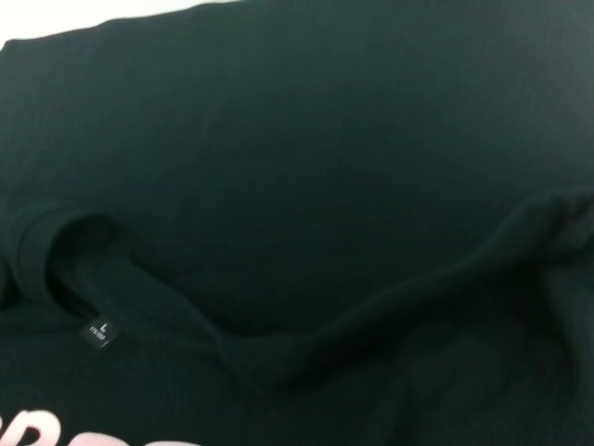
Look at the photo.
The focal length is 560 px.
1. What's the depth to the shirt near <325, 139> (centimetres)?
34.8 centimetres
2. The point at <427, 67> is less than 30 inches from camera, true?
yes
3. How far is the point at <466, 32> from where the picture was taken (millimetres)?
374 millimetres
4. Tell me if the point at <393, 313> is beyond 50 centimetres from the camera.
no
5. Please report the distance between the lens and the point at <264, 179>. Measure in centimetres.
34.1 centimetres
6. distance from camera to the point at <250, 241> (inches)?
12.3 inches
